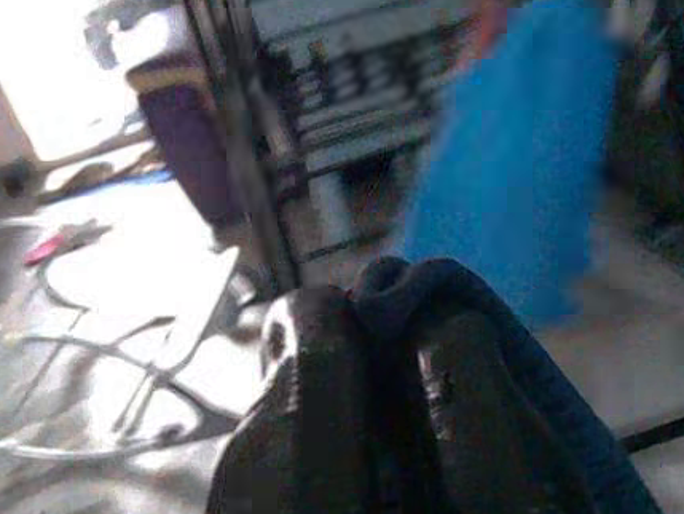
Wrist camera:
Judging by depth only, is the spot at pixel <292, 307> nearer to the viewer than the spot at pixel <121, 508>? Write 1 for yes and 0 for no.

1

Estimate the camera's range to the spot at pixel <145, 505>. Answer in a sentence.

Its depth is about 100.9 cm.

Could you estimate how far the spot at pixel <184, 474> is from the camera? Tell me briefly.

Maybe 104.5 cm.

Hey, which is nearer the camera, the spot at pixel <163, 506> or the spot at pixel <662, 3>? Tell me briefly.

Should be the spot at pixel <662, 3>.

The spot at pixel <184, 474> to the spot at pixel <292, 307>, how far? Tell me briefly.

Estimated: 105.6 cm.

What's the distance between the spot at pixel <163, 506> and the spot at pixel <437, 401>? Tell me briefly.

approx 104.9 cm

